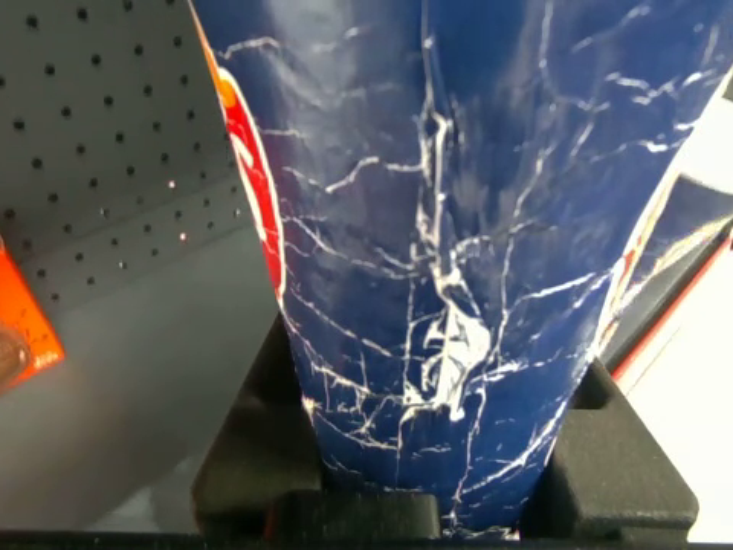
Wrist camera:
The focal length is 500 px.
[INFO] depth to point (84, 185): 31.0 cm.
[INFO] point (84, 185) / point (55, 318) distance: 9.8 cm.
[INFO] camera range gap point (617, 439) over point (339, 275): 2.4 cm.
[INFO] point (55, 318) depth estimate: 34.3 cm.
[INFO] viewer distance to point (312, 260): 5.2 cm.
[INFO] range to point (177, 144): 34.0 cm.
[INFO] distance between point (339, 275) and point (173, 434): 29.1 cm.
